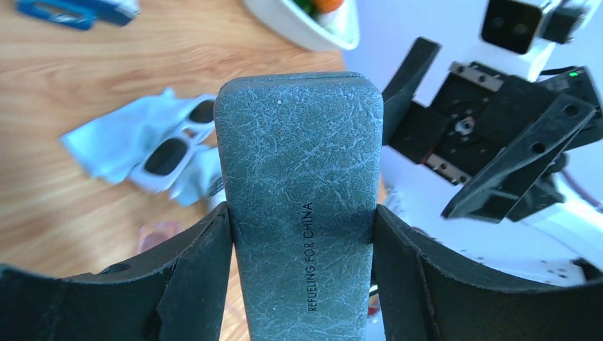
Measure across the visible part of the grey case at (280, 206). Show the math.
True span ~ 6.2 cm
Edge pixels: (227, 206), (375, 206)
Span in pixels = 375 - 227 = 148 px
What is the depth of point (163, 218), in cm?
30.8
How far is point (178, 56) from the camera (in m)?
0.357
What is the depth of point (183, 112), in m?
0.326
